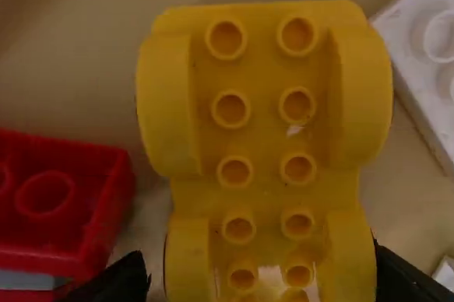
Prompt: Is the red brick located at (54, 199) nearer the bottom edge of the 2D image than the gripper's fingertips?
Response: no

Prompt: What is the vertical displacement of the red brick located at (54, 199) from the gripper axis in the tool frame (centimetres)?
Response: up by 2.6

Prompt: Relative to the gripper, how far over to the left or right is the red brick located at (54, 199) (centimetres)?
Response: left by 5.5

